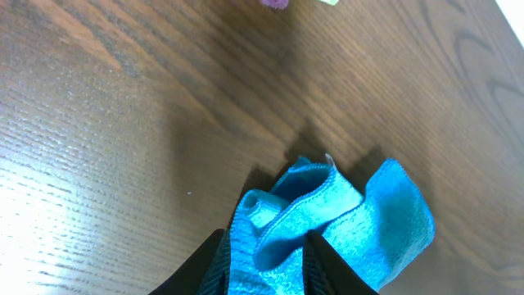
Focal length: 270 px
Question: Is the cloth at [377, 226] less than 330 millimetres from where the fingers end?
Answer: yep

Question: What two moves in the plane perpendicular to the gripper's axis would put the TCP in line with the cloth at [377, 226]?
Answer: 93 millimetres right, 80 millimetres down

